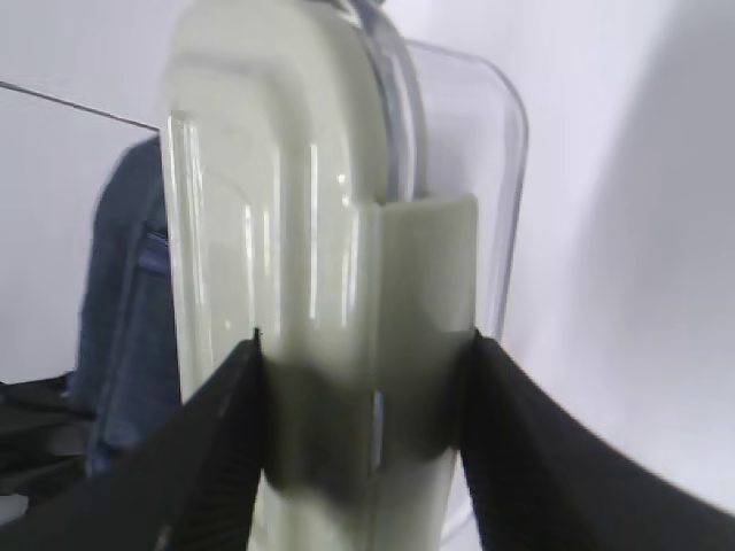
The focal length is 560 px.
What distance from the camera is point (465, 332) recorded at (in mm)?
103

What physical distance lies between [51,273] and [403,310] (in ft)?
2.612

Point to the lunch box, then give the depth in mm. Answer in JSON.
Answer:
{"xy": [333, 263], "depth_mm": 87}

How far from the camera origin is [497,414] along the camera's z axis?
3.52 inches

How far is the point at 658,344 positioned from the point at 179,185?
19.9 cm

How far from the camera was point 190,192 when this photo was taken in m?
0.135

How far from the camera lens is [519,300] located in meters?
0.299

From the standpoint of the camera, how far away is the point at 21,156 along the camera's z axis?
26.64 inches

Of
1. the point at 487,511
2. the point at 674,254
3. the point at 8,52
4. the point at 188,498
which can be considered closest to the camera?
the point at 188,498

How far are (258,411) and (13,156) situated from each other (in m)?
0.716

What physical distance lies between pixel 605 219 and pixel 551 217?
0.031 metres

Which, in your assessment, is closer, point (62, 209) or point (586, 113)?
point (586, 113)

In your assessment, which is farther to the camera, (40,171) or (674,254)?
(40,171)

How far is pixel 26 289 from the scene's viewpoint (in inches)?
29.78

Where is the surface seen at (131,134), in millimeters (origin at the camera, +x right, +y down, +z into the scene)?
(-297, -149, 705)

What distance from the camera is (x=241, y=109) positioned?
102 millimetres

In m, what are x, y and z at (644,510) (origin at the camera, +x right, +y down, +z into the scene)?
(0.030, 0.028, 0.062)

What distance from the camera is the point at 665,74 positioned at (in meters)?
0.252
